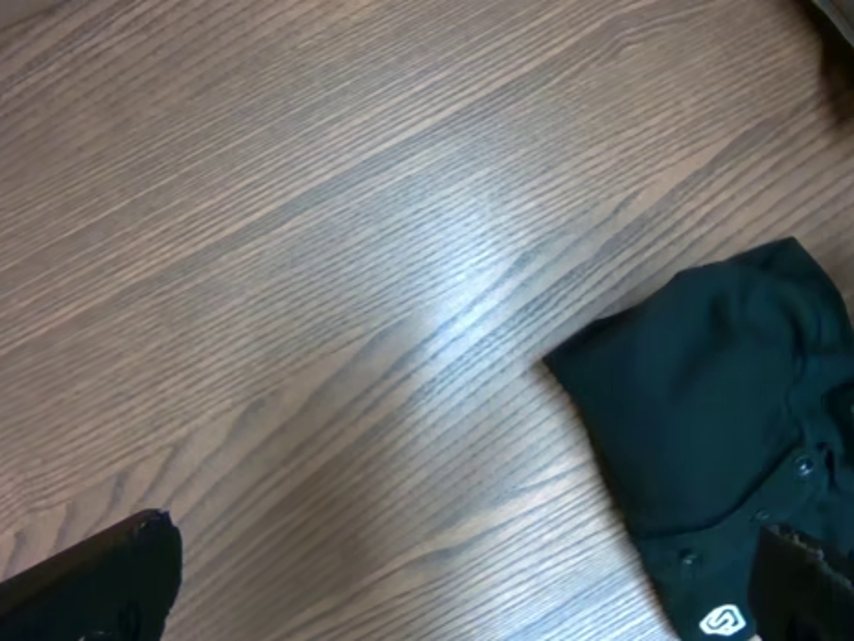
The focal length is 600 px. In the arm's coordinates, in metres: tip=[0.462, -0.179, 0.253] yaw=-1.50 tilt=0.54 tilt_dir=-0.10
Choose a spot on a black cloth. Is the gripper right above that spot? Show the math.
Black cloth: pixel (698, 376)
Spot straight below the gripper: (424, 421)
Error right in the image ≈ 0.146 m
Error up in the image ≈ 0.027 m
Image right, in the arm's axes = (cos(yaw), sin(yaw)) = (cos(-1.50), sin(-1.50)) = (0.071, -0.997)
Image up, in the arm's axes = (-sin(yaw), cos(yaw)) = (0.997, 0.071)
Move = error right * image right + error up * image up = 0.146 * (0.071, -0.997) + 0.027 * (0.997, 0.071) = (0.037, -0.144) m
New position = tip + move = (0.462, -0.179) + (0.037, -0.144) = (0.499, -0.323) m
Length of the move = sqrt(0.037^2 + (-0.144)^2) = 0.149 m
Lined up (within 0.02 m)? 0.149 >= 0.02, so no
